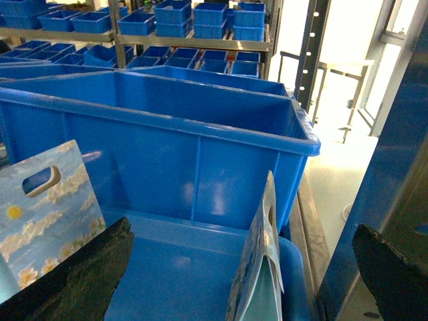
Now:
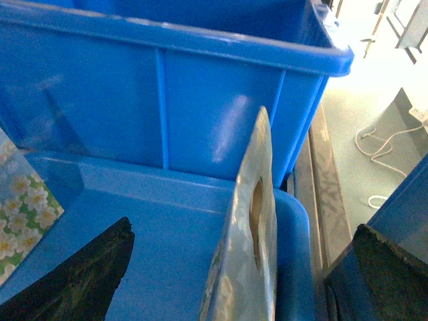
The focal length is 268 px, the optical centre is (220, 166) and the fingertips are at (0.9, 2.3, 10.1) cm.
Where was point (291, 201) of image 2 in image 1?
[288, 243]
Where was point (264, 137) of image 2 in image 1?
[272, 186]
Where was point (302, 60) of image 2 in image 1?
[290, 146]
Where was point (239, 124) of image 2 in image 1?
[249, 187]
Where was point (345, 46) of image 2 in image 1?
[317, 137]
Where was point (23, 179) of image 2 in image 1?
[96, 221]
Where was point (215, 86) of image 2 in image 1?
[234, 161]
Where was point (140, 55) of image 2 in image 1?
[186, 140]
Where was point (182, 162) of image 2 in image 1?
[205, 215]
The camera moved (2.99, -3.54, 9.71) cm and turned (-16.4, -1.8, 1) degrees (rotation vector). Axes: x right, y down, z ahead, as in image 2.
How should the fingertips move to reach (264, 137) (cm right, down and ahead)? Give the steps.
Same point in image 1: (272, 186)
Lens distortion: small
Corrected for the turn = (272, 186) rotated by (16.4, 1.8, -1) degrees = (282, 107)
Shift in y = 107 − 137 = -30 px
Pixels from centre = 107 − 166 = -59 px
Depth = (focal length × move down − pixels from centre × move ahead) / shift = (268 × (-3.54) − (-59) × 9.71) / (-30) = (-948.72 − (-572.89)) / (-30) = -375.83 / (-30) = 12.5 cm
Right of the camera = (x − centre x) × depth / focal length = (264 − 220) × 12.5 / 268 = 2.1 cm
Down from the camera = (y − centre y) × depth / focal length = (137 − 166) × 12.5 / 268 = -1.4 cm
From the fingertips = (right, down, depth) − fingertips = (2.1, -1.4, 12.5) − (0.9, 2.3, 10.1) = (1.2, -3.7, 2.4) cm
If I closed now, would that point be between the fingertips? no
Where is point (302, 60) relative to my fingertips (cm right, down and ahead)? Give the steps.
Same point in image 1: (290, 146)
Lens distortion: small
Corrected for the turn = (290, 146) rotated by (16.4, 1.8, -1) degrees = (303, 63)
Shift in y = 63 − 60 = 3 px, too small to triangulate
Depth by eye ≈ 18.2 cm
Right of the camera = (x − centre x) × depth / focal length = (302 − 220) × 18.2 / 268 = 5.6 cm
Down from the camera = (y − centre y) × depth / focal length = (60 − 166) × 18.2 / 268 = -7.2 cm
From the fingertips = (right, down, depth) − fingertips = (5.6, -7.2, 18.2) − (0.9, 2.3, 10.1) = (4.7, -9.5, 8.1) cm
If I closed now, would that point be between the fingertips? no
